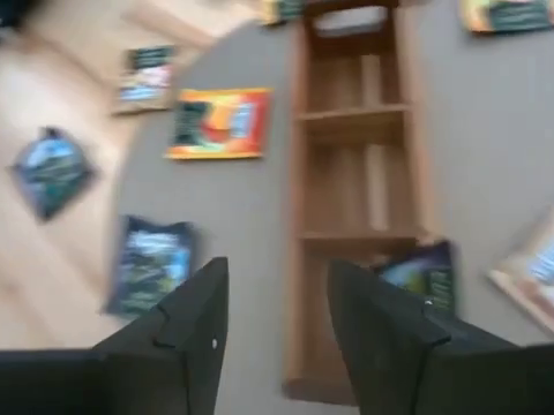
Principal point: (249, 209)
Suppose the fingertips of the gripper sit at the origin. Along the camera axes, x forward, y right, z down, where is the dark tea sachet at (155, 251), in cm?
(16.4, -7.7, 1.2)

